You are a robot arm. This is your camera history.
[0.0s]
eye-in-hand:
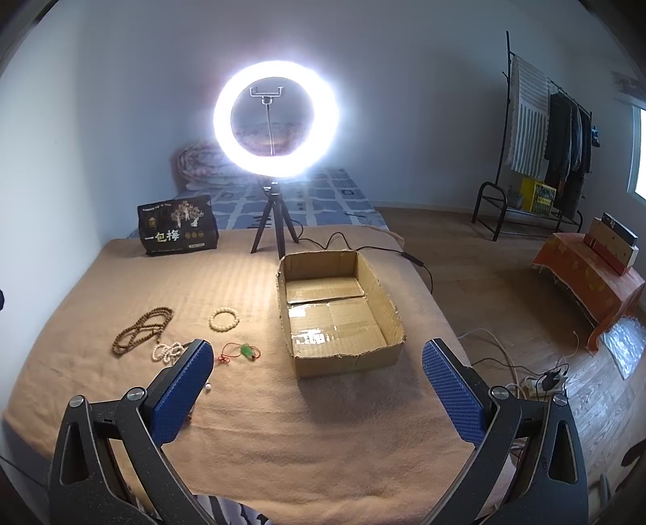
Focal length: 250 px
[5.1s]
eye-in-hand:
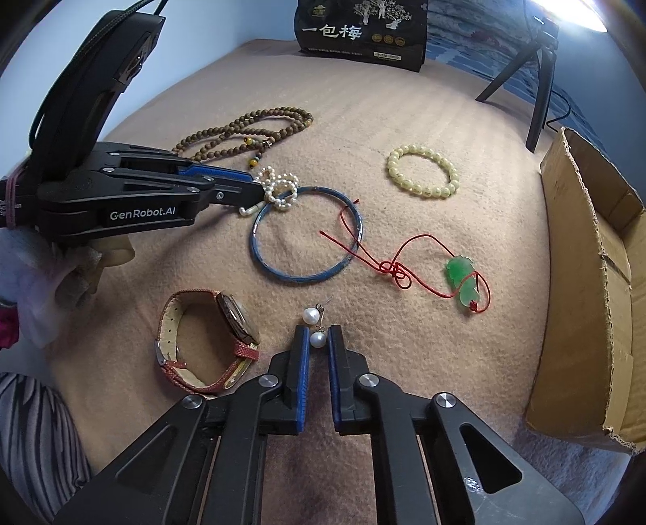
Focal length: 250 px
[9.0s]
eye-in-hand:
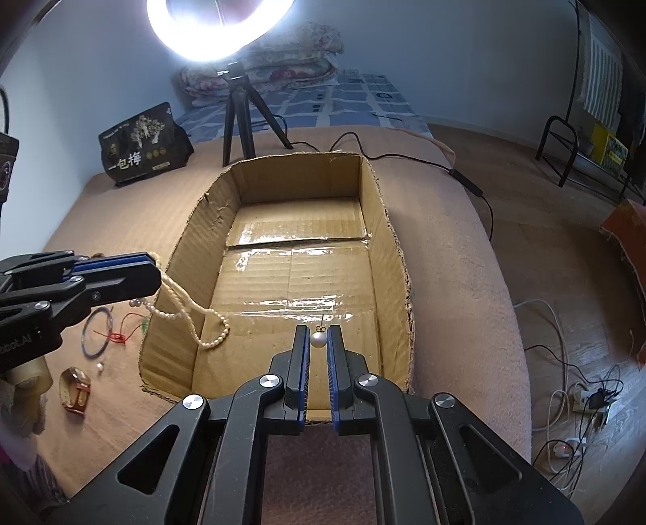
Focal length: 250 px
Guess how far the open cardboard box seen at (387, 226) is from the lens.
Its depth is about 18.5 cm.
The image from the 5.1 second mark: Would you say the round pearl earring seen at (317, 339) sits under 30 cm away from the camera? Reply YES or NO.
YES
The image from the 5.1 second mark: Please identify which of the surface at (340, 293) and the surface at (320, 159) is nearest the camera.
the surface at (340, 293)
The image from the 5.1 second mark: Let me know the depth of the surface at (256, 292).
Depth: 13.7 cm.
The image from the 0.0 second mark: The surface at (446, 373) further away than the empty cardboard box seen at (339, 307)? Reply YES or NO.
NO
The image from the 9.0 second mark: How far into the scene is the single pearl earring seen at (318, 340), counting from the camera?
It's about 12.1 cm away.
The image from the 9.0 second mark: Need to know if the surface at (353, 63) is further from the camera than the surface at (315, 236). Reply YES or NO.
YES
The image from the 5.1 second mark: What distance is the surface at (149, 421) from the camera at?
The camera is 10.4 cm from the surface at (149, 421).
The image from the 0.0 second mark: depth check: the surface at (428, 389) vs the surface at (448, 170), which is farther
The surface at (448, 170) is further away.
